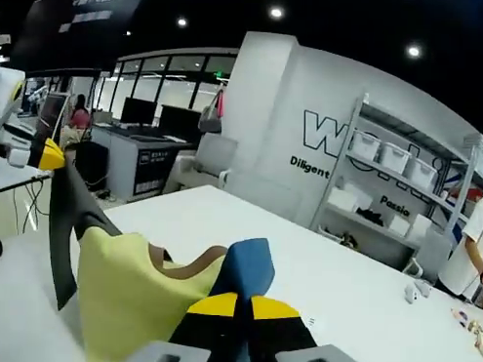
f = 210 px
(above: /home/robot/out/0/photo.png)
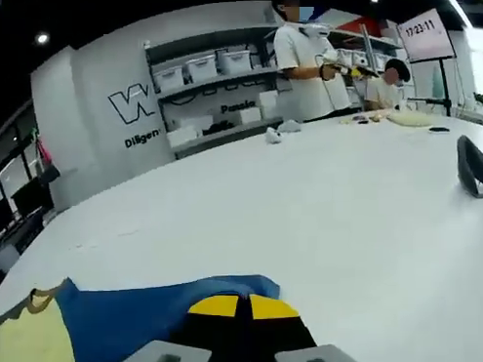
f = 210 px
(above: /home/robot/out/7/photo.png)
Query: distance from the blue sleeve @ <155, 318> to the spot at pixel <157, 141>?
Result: ~2.53 metres
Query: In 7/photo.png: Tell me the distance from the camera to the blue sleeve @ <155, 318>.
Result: ~0.16 metres
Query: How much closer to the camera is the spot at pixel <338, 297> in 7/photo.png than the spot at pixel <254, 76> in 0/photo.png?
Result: 2.27 metres
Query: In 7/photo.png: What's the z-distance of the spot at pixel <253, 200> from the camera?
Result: ~0.37 metres
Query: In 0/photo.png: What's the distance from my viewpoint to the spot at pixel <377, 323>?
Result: ~0.40 metres
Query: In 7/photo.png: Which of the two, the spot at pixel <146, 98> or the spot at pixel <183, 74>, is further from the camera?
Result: the spot at pixel <146, 98>
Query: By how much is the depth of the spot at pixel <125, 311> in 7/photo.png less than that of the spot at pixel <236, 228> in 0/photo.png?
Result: 0.58 metres
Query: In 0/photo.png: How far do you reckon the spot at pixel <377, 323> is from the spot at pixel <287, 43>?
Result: ~2.87 metres
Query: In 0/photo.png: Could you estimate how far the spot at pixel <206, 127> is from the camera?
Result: ~2.51 metres
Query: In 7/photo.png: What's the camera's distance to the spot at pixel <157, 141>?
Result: ~2.40 metres
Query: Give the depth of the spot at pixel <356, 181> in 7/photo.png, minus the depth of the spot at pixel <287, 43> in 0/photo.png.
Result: -1.88 metres
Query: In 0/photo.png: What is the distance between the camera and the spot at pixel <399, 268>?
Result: ~1.98 metres
